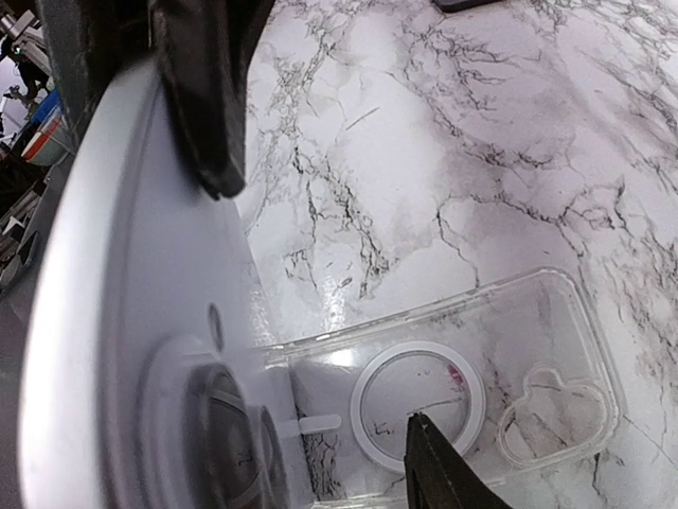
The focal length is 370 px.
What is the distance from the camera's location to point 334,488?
0.424 feet

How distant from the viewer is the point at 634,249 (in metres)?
0.123

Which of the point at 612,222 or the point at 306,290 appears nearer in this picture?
the point at 612,222

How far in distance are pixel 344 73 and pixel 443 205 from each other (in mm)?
166

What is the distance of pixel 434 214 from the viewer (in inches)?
6.94

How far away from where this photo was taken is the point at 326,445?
140 millimetres

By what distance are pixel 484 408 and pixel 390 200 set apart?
0.376 ft

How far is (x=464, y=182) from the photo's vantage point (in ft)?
0.586

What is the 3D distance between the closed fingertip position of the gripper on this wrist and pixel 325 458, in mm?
56

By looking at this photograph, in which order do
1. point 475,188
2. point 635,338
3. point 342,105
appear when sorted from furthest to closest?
point 342,105
point 475,188
point 635,338

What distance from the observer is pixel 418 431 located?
0.084 m

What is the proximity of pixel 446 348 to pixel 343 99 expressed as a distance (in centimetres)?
19.7

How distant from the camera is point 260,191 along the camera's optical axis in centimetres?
24.1

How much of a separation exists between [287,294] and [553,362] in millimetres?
131

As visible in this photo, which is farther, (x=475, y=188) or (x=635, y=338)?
(x=475, y=188)

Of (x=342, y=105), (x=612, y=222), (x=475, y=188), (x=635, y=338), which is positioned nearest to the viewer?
(x=635, y=338)

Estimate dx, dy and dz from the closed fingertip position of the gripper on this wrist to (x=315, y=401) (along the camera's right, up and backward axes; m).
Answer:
(-0.008, -0.014, -0.059)

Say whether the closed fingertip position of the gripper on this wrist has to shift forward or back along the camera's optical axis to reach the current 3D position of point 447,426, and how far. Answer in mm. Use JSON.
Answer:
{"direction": "forward", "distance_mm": 32}

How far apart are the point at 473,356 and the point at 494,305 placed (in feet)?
0.077

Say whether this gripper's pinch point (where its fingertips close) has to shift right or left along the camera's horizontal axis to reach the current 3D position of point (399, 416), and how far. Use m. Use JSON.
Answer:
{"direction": "right", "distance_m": 0.027}

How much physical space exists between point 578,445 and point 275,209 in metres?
0.203

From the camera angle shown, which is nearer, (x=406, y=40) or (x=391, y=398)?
(x=391, y=398)

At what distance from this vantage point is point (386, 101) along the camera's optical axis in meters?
0.238

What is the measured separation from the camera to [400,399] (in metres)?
0.139

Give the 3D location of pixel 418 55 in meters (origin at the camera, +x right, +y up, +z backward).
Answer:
(0.070, 0.154, -0.253)

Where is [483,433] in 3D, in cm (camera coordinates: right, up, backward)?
(5.8, -6.8, -11.8)

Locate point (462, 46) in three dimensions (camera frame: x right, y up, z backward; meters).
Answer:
(0.102, 0.159, -0.239)
